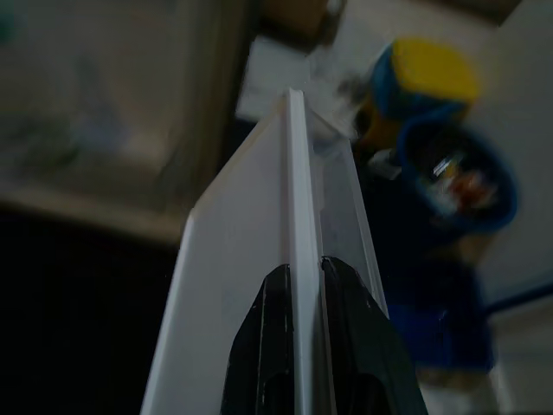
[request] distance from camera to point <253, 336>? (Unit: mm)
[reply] 78 millimetres.
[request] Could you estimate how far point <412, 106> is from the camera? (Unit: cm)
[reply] 88 centimetres from the camera.
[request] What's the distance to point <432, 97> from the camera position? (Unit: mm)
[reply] 861 millimetres, roughly.
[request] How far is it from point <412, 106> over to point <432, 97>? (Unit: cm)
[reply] Looks like 5 centimetres.
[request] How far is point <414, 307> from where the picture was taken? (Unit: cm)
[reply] Looks like 86 centimetres.
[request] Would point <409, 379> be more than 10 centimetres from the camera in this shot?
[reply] no
